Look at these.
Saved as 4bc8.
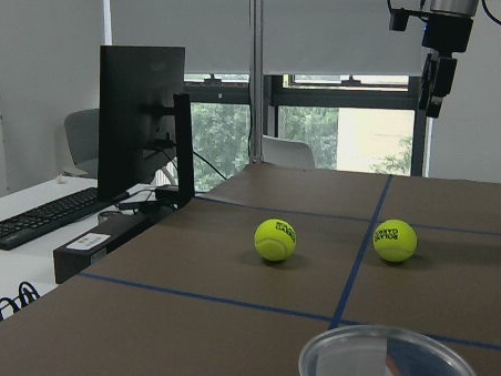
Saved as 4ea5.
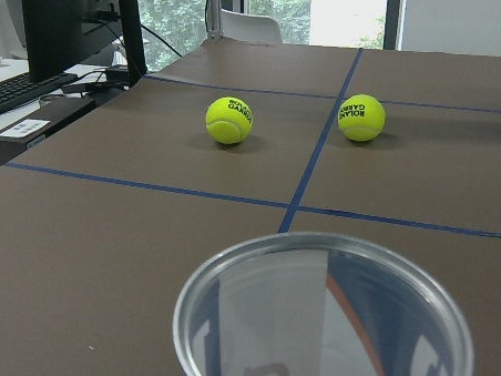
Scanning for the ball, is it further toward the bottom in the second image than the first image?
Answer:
No
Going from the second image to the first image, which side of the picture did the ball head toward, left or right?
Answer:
Right
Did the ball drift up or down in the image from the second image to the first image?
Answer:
Down
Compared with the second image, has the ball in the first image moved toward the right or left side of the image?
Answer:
Right
